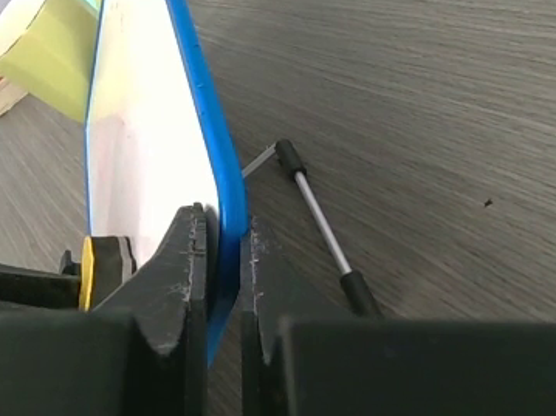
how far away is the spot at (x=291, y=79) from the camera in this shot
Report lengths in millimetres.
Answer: 373 mm
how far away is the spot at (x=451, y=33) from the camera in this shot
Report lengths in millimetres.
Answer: 310 mm
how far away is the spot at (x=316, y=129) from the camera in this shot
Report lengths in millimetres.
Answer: 339 mm
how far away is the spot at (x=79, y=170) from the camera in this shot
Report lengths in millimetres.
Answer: 490 mm
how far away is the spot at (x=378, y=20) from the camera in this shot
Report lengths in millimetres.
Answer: 349 mm
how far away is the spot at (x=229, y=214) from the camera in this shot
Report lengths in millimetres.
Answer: 132 mm
